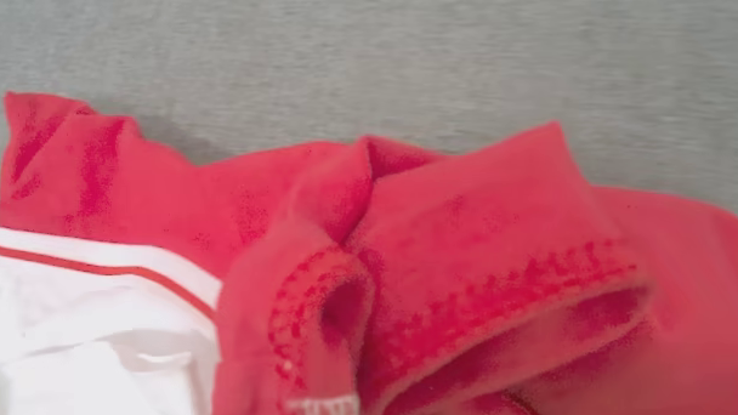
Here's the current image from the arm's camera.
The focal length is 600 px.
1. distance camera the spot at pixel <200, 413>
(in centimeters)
Roughly 16.5 centimeters
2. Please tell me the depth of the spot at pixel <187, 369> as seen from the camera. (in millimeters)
Roughly 169 millimeters
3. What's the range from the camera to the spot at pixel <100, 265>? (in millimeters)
Roughly 202 millimeters
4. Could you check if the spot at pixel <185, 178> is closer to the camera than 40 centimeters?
Yes
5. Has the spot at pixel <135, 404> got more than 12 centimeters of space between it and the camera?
Yes
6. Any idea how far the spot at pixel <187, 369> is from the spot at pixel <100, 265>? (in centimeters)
Roughly 5.9 centimeters
